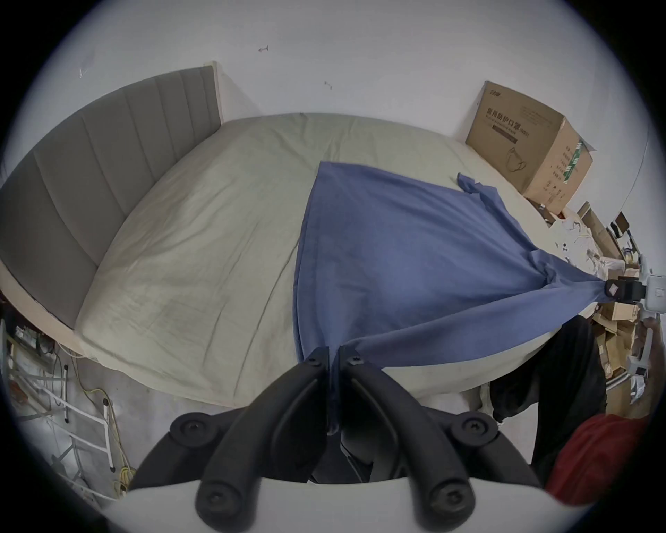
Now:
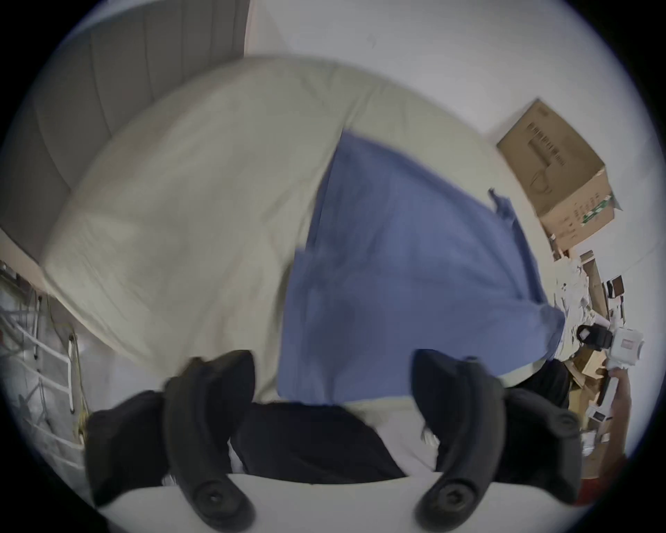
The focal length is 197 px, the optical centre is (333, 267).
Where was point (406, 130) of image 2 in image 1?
[376, 160]
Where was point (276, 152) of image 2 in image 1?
[276, 211]
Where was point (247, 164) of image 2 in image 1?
[257, 225]
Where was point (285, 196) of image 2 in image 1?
[293, 244]
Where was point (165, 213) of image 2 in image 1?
[201, 275]
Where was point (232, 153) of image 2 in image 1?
[243, 218]
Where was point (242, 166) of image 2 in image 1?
[253, 227]
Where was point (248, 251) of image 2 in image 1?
[275, 291]
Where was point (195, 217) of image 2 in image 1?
[227, 273]
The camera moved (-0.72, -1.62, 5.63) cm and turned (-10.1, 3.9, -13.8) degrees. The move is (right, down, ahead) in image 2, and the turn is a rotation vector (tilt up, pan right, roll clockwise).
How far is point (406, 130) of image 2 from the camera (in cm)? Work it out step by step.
Match in image 1: (376, 160)
Lens distortion: too large to triangulate
Depth by eye ≈ 33.0 cm
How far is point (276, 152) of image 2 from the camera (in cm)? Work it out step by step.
Match in image 1: (276, 211)
Lens distortion: too large to triangulate
Depth by eye ≈ 21.7 cm
